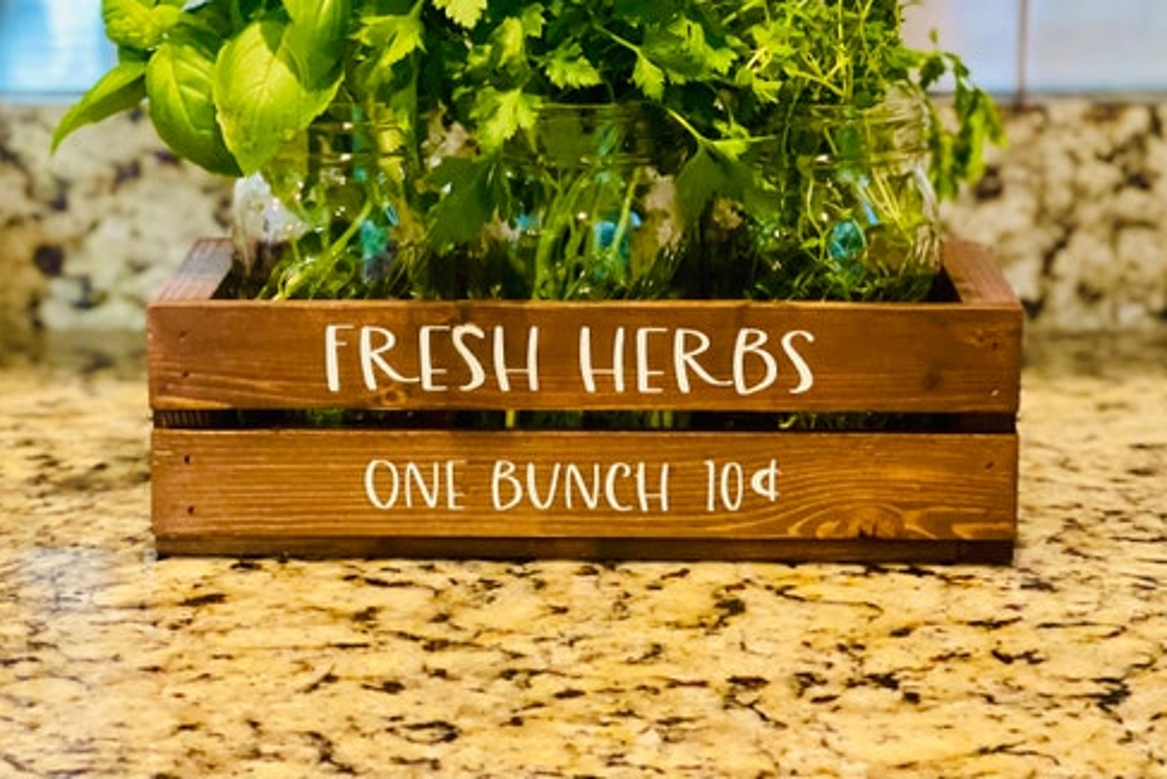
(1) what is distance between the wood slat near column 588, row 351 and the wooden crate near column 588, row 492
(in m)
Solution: 0.060 metres
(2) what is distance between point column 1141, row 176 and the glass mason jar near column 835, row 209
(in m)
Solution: 0.397 metres
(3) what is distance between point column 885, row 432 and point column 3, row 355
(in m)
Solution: 0.540 metres
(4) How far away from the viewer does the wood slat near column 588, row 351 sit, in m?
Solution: Depth: 1.127 metres.
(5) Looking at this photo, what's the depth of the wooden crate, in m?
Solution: Somewhere near 1.144 metres.
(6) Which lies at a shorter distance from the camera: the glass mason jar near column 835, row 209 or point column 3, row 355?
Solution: Going with the glass mason jar near column 835, row 209.
